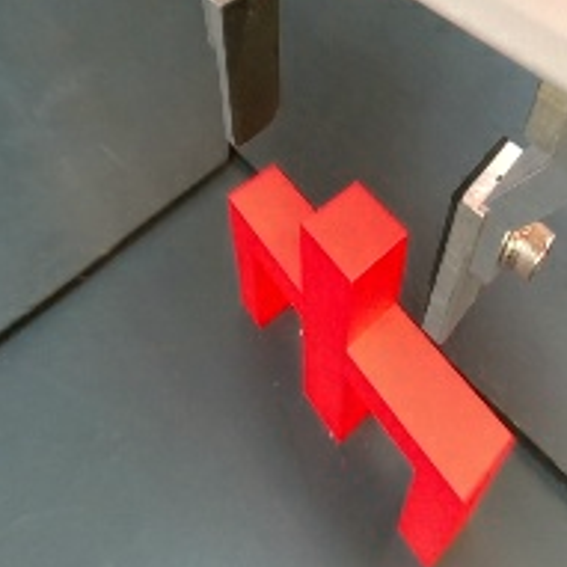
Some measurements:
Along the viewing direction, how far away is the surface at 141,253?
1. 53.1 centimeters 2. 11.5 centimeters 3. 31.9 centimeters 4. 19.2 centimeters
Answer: 3
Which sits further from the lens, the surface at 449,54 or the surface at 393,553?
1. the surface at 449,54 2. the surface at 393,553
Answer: 1
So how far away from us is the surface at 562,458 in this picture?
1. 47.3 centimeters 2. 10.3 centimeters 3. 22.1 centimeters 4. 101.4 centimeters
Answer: 3
